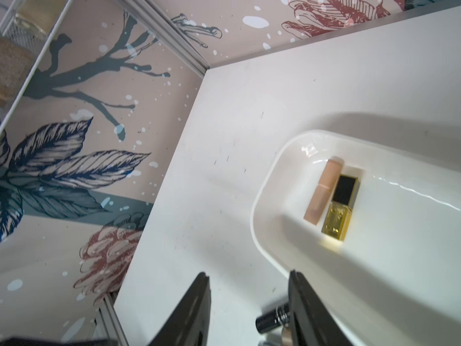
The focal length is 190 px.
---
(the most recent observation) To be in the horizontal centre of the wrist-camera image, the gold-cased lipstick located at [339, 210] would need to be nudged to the left.
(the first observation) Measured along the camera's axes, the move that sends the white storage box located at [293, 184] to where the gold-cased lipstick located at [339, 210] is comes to 0.04 m to the right, 0.02 m down and 0.07 m back.
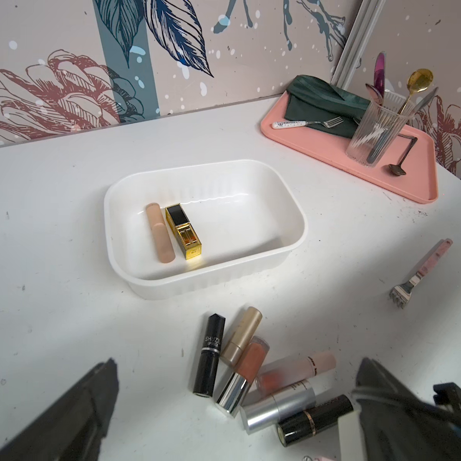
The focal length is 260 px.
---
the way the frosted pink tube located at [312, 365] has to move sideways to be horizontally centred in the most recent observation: left.
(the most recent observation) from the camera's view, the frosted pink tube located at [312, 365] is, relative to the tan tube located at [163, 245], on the right.
